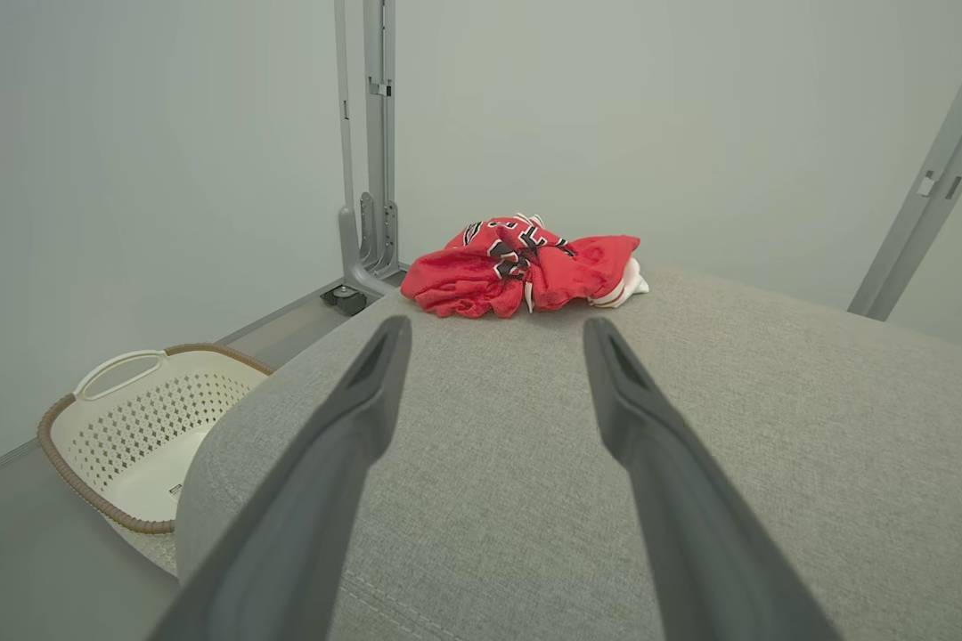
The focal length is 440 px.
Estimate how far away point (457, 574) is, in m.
0.222
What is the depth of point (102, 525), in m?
0.551
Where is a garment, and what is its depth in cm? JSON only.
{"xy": [505, 265], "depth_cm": 41.0}
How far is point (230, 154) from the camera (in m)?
0.699
